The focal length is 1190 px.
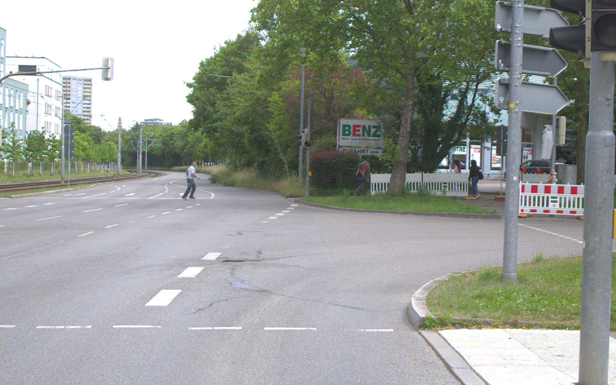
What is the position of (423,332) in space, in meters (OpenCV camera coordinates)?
(1.08, 1.30, 11.09)

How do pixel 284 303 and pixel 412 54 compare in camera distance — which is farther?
pixel 412 54

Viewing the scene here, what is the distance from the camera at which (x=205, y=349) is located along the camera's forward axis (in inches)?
396

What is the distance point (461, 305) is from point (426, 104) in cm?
4135

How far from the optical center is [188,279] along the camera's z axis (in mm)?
15402

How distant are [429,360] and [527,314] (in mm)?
2294

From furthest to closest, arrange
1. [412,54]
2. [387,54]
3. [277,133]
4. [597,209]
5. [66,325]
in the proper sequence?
1. [277,133]
2. [387,54]
3. [412,54]
4. [597,209]
5. [66,325]

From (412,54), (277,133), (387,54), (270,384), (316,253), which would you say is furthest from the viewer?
(277,133)

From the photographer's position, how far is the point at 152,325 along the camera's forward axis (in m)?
11.2

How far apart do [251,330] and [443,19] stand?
32042mm

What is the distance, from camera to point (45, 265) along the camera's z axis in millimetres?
17550

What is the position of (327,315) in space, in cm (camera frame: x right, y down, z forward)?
(21, 127, 1232)

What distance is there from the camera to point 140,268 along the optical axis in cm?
1676

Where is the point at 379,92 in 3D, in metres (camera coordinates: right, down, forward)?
(3.19, -4.43, 52.91)

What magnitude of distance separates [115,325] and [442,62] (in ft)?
133

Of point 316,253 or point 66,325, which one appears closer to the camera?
point 66,325

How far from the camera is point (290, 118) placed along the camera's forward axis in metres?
60.1

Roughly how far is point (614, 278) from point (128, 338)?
23.9ft

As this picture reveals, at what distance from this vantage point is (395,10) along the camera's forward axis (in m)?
50.7

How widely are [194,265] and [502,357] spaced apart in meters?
8.47

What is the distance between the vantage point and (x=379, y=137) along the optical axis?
5523 cm

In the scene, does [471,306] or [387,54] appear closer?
[471,306]

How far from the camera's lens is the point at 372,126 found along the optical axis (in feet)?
181
